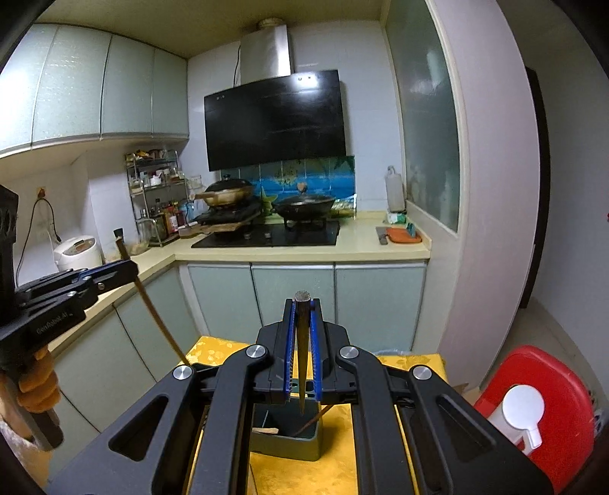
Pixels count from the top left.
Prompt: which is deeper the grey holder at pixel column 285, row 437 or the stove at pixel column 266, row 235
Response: The stove

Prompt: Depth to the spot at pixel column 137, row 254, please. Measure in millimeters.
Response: 1116 millimeters

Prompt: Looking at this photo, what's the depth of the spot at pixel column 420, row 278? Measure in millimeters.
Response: 874 millimeters

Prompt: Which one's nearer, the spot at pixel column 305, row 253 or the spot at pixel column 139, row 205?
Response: The spot at pixel column 305, row 253

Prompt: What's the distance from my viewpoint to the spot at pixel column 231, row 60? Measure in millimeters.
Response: 1163 millimeters

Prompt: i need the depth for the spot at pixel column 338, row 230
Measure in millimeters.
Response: 1180 millimeters

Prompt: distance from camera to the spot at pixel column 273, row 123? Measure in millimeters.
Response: 1176 millimeters

